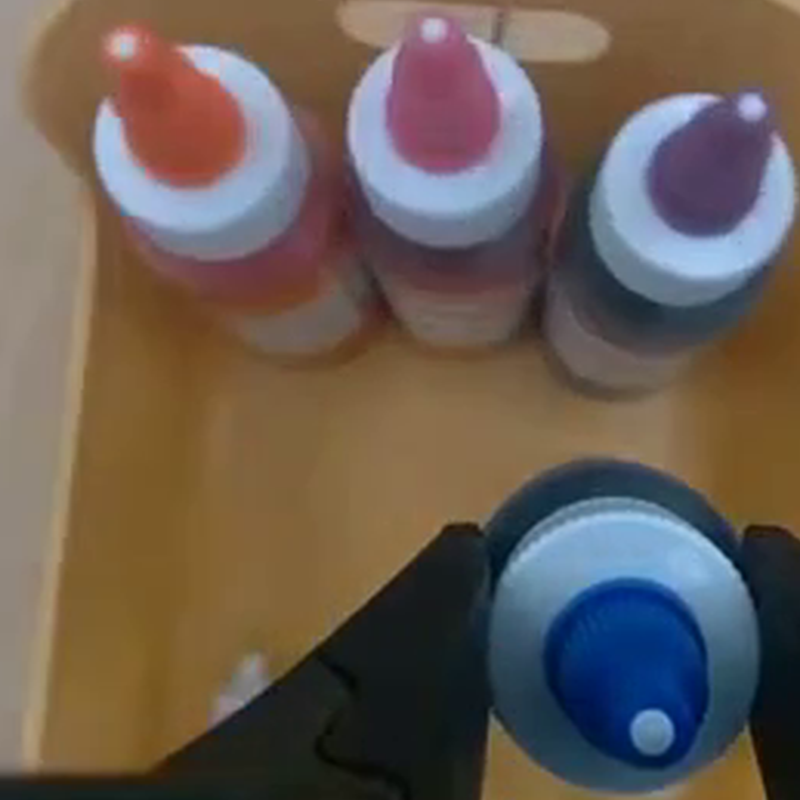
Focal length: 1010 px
**What's farther from the viewpoint: the cap seen at <622, 653> or the orange tray? Return JSON.**
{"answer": "orange tray"}

**Verify: width of the cap seen at <622, 653> > 1 inch? Return JSON.**
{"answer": false}

